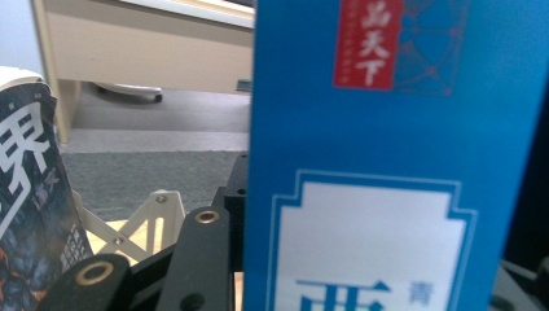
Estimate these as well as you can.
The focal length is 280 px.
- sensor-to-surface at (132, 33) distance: 3.9 feet
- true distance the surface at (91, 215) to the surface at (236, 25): 4.2 feet
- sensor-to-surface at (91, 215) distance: 0.7 feet
